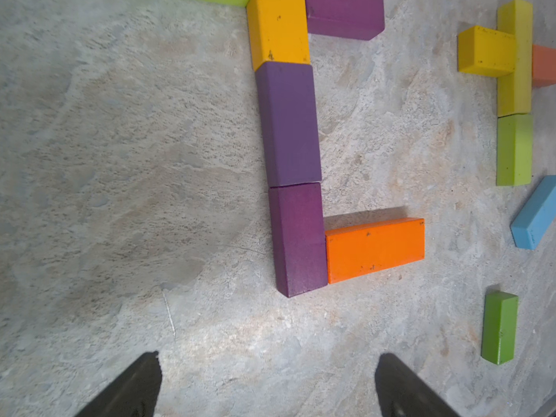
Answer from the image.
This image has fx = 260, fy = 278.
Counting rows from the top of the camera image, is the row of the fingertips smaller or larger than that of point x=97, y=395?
smaller

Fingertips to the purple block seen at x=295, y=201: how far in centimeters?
about 7.5cm

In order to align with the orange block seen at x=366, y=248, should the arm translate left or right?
right

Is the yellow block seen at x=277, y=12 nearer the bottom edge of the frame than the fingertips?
no

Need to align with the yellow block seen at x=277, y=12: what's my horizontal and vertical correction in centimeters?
right 0.3cm, up 11.2cm

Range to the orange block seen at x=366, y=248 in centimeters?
about 16.8cm

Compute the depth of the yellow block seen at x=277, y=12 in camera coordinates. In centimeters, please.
about 13.2cm

